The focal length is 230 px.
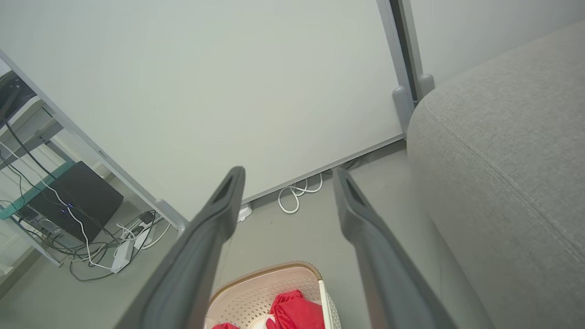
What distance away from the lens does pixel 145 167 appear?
2.581 feet

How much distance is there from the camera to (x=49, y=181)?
1416 mm

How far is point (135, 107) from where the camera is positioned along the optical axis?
2.170ft

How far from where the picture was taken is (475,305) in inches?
15.46

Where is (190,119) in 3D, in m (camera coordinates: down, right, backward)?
(-0.135, -0.311, -0.690)

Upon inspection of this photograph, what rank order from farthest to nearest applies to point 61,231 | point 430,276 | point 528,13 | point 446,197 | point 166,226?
point 61,231
point 166,226
point 528,13
point 430,276
point 446,197

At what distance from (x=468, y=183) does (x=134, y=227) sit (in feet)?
5.184

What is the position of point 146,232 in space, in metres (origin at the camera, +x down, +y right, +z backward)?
(0.379, -0.783, -1.193)

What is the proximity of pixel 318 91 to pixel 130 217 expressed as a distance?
1.649 m

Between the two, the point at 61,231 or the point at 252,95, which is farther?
the point at 61,231

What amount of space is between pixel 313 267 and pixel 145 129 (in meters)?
0.655

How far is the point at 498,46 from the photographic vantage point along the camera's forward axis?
1.904ft

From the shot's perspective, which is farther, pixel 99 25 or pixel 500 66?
pixel 99 25

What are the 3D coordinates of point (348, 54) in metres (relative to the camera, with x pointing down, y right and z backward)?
(-0.293, 0.153, -0.593)

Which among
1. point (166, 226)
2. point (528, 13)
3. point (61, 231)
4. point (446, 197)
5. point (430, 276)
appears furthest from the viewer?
point (61, 231)

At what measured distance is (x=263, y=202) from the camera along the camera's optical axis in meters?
0.941

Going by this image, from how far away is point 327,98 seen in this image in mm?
661

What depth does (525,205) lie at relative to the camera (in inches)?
7.41

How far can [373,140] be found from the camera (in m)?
0.746

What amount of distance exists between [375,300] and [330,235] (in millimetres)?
637

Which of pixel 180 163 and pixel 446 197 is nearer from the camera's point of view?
pixel 446 197

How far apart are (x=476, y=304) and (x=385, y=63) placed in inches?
23.06
